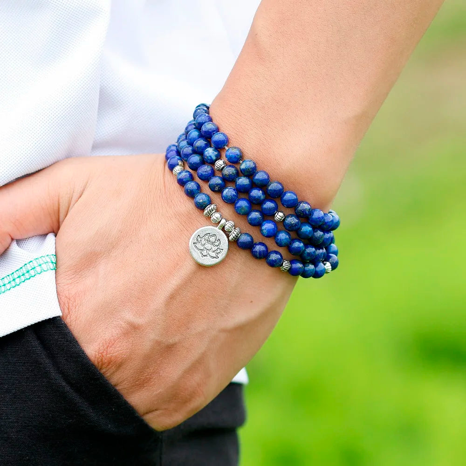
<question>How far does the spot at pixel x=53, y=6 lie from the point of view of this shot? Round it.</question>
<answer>Depth: 0.32 m.</answer>
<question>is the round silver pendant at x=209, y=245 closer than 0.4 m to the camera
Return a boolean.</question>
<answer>true</answer>
